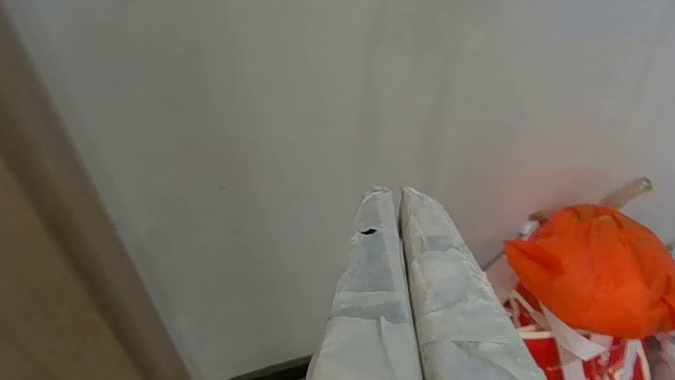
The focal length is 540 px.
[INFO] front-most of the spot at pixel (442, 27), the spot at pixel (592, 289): spot at pixel (442, 27)
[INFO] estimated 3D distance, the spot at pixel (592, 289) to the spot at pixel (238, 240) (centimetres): 43.6
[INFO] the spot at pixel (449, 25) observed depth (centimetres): 55.7
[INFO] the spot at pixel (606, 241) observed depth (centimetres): 69.8
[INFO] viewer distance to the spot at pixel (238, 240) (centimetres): 66.2
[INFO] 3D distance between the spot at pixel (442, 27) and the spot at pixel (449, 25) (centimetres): 0.8
